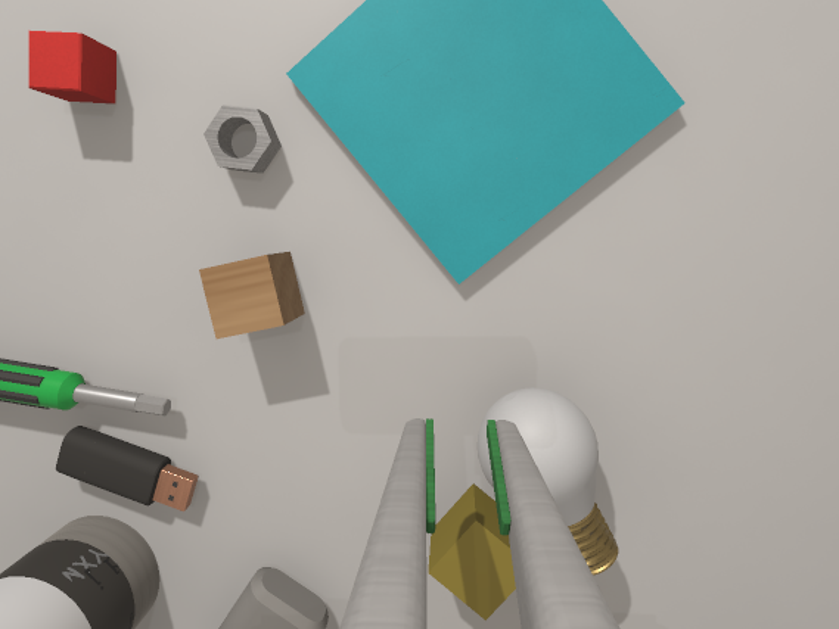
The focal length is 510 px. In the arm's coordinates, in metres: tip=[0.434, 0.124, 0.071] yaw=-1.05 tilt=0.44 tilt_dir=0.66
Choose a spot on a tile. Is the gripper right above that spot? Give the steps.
Tile: pixel (484, 87)
Where the gripper would land: (458, 373)
Offset right in the image ≈ 0.007 m
Offset up in the image ≈ 0.092 m
Image right, in the arm's axes = (cos(yaw), sin(yaw)) = (cos(-1.05), sin(-1.05)) = (0.498, -0.867)
Image up, in the arm's axes = (-sin(yaw), cos(yaw)) = (0.867, 0.498)
Move = offset right · image right + offset up · image up = 0.007 · (0.498, -0.867) + 0.092 · (0.867, 0.498) = (0.083, 0.040) m
Target = tip + move = (0.434, 0.124) + (0.083, 0.040) = (0.517, 0.164) m
Distance to move = √(0.083² + 0.040²) = 0.092 m
Lined up (within 0.02 m)? 0.092 ≥ 0.02, so no
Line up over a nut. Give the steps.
Nut: pixel (226, 131)
Where the gripper would land: (458, 373)
Offset right in the image ≈ -0.077 m
Offset up in the image ≈ 0.080 m
Image right, in the arm's axes = (cos(yaw), sin(yaw)) = (cos(-1.05), sin(-1.05)) = (0.498, -0.867)
Image up, in the arm's axes = (-sin(yaw), cos(yaw)) = (0.867, 0.498)
Move = offset right · image right + offset up · image up = -0.077 · (0.498, -0.867) + 0.080 · (0.867, 0.498) = (0.031, 0.107) m
Target = tip + move = (0.434, 0.124) + (0.031, 0.107) = (0.465, 0.231) m
Distance to move = √(0.031² + 0.107²) = 0.111 m
Already lined up (within 0.02 m)? 0.111 ≥ 0.02, so no
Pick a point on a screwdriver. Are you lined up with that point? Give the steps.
Screwdriver: pixel (9, 380)
Where the gripper would land: (458, 373)
Offset right in the image ≈ -0.152 m
Offset up in the image ≈ -0.003 m
Image right, in the arm's axes = (cos(yaw), sin(yaw)) = (cos(-1.05), sin(-1.05)) = (0.498, -0.867)
Image up, in the arm's axes = (-sin(yaw), cos(yaw)) = (0.867, 0.498)
Move = offset right · image right + offset up · image up = -0.152 · (0.498, -0.867) + (-0.003) · (0.867, 0.498) = (-0.078, 0.130) m
Target = tip + move = (0.434, 0.124) + (-0.078, 0.130) = (0.356, 0.254) m
Distance to move = √((-0.078)² + 0.130²) = 0.152 m
Lined up (within 0.02 m)? 0.152 ≥ 0.02, so no
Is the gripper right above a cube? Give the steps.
Cube: pixel (252, 293)
Where the gripper would land: (458, 373)
Offset right in the image ≈ -0.062 m
Offset up in the image ≈ 0.029 m
Image right, in the arm's axes = (cos(yaw), sin(yaw)) = (cos(-1.05), sin(-1.05)) = (0.498, -0.867)
Image up, in the arm's axes = (-sin(yaw), cos(yaw)) = (0.867, 0.498)
Move = offset right · image right + offset up · image up = -0.062 · (0.498, -0.867) + 0.029 · (0.867, 0.498) = (-0.006, 0.068) m
Target = tip + move = (0.434, 0.124) + (-0.006, 0.068) = (0.428, 0.192) m
Distance to move = √((-0.006)² + 0.068²) = 0.068 m
Lined up (within 0.02 m)? 0.068 ≥ 0.02, so no
